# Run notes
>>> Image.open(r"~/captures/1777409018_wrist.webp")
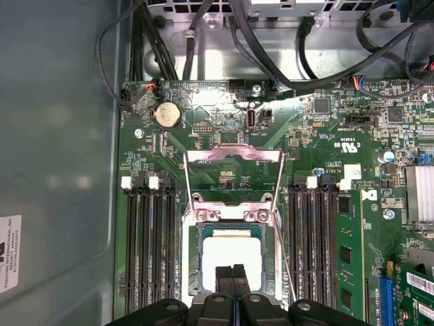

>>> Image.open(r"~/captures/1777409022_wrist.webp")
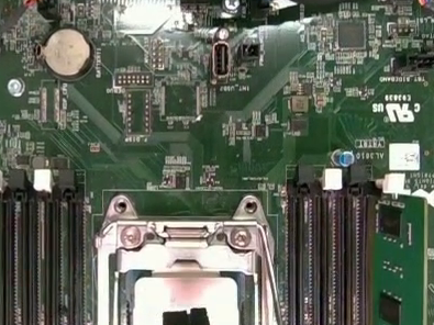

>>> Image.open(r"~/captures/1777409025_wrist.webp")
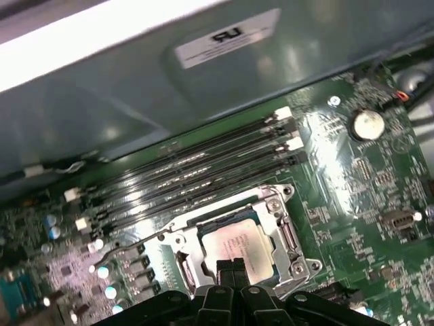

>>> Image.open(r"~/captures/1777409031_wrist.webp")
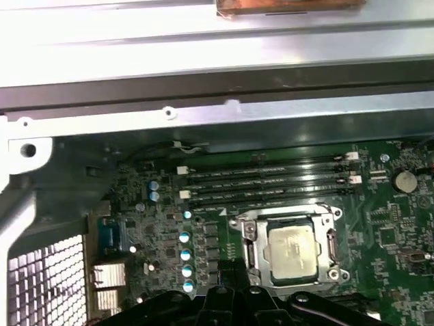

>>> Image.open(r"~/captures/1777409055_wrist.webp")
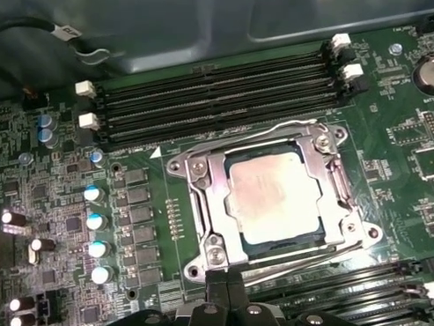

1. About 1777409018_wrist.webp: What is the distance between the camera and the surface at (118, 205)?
Looking through the camera, the surface at (118, 205) is about 22.1 cm away.
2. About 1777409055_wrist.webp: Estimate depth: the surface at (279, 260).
The surface at (279, 260) appears at a camera distance of 17.7 cm.
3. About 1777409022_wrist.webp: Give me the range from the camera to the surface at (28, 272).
In camera coordinates, the surface at (28, 272) has a depth of 18.0 cm.
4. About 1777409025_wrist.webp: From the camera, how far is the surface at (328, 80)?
From the lens, the surface at (328, 80) is about 18.5 cm away.
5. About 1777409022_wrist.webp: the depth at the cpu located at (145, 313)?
The depth of the cpu located at (145, 313) is 18.0 cm.
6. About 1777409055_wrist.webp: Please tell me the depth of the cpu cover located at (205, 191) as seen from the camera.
Judging by eye, the cpu cover located at (205, 191) is 18.4 cm from the camera.
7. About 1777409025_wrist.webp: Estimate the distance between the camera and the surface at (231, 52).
The depth of the surface at (231, 52) is 8.8 cm.
